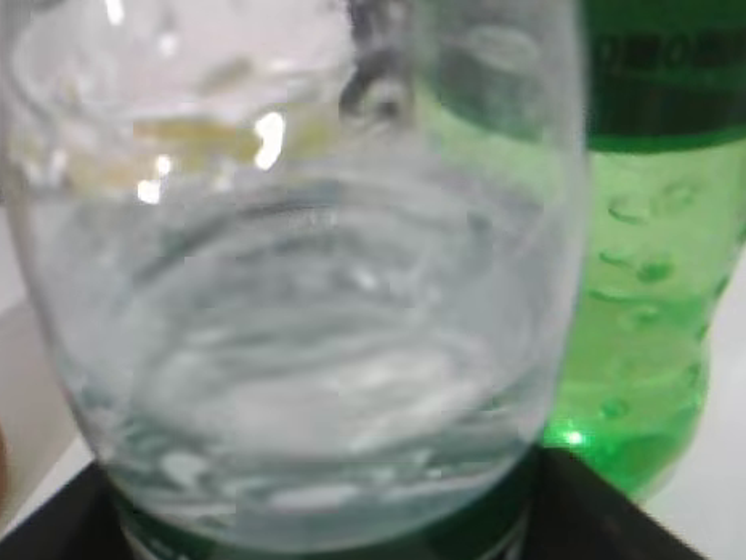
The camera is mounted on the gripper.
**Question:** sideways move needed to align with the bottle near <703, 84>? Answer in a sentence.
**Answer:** Measured left/right from the fingertips, the bottle near <703, 84> sits 4.5 cm to the right.

